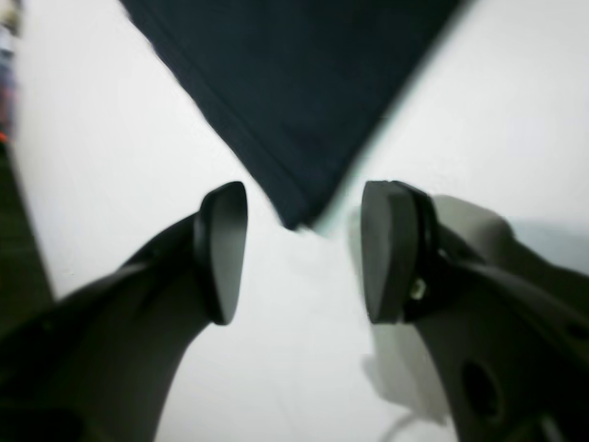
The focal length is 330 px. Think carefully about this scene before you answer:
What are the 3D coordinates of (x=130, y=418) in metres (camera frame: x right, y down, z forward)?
(-0.032, 0.039, 0.067)

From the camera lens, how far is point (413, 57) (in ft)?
0.448

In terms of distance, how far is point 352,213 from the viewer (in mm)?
167

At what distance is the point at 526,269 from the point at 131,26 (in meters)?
0.352

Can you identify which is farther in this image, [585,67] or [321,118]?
[321,118]

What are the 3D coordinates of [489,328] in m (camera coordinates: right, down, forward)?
(0.039, 0.021, 0.063)

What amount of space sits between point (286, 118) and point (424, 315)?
0.139 m

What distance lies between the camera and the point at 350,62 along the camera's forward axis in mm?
157

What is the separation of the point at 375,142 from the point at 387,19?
0.052 m

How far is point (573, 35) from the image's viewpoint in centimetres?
10.3

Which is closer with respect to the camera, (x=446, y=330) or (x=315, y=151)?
(x=446, y=330)

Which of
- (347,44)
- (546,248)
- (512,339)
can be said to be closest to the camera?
(512,339)

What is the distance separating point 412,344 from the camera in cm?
15.1

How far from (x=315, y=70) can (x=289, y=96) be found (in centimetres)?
2.1

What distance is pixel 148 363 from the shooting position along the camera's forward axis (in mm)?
72

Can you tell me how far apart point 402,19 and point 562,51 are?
0.061 metres

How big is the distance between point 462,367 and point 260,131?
170 mm

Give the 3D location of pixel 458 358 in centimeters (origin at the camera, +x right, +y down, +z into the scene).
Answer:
(3.7, 3.1, 7.3)

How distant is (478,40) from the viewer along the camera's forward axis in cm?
12.1

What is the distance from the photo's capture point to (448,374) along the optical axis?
7.7 centimetres

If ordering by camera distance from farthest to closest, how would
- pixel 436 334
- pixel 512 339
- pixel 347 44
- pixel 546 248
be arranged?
pixel 347 44 → pixel 546 248 → pixel 436 334 → pixel 512 339

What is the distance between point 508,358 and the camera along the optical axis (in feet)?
0.192
